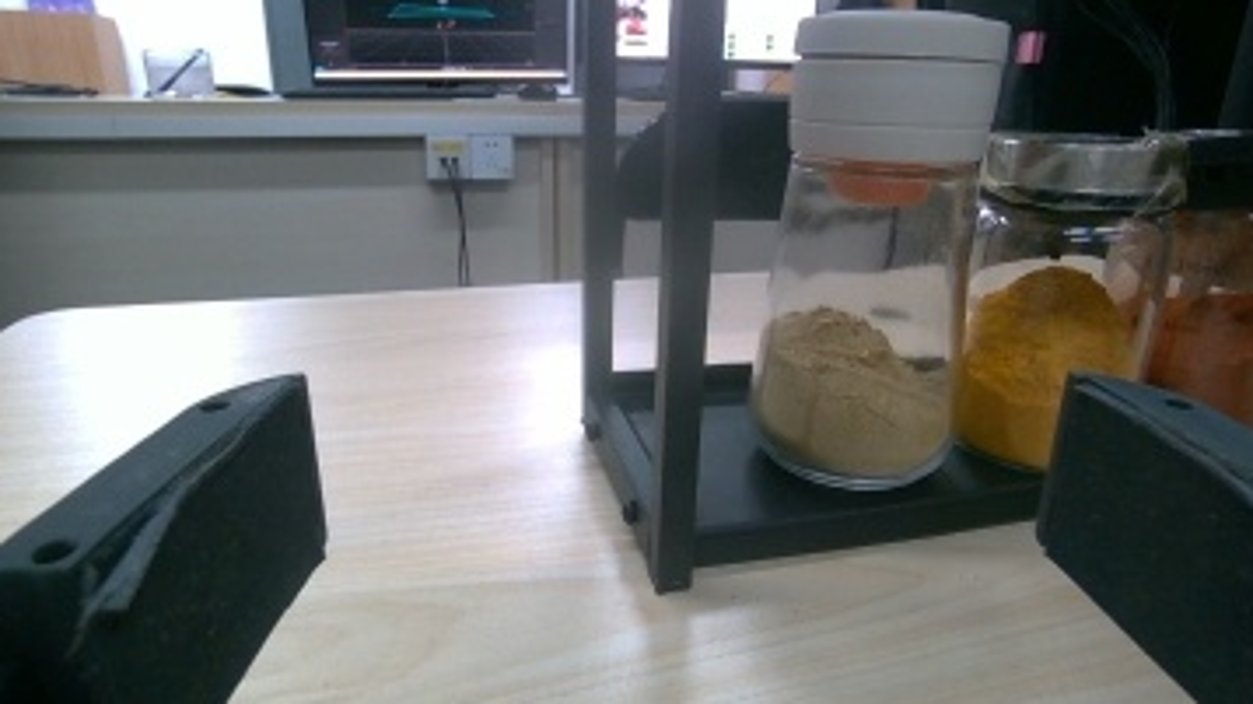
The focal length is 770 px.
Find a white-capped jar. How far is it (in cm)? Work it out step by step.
Pixel: (897, 68)
Edge pixels: (843, 484), (906, 12)
Apparent size = sqrt((906 - 843)^2 + (484 - 12)^2) = 476 px
Physical size: about 15.3 cm
Depth = focal length * physical size / apparent size = 770 * 15.3 / 476 = 24.8 cm
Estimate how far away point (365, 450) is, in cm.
32.1
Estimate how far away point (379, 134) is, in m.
1.480
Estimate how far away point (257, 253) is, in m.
1.496
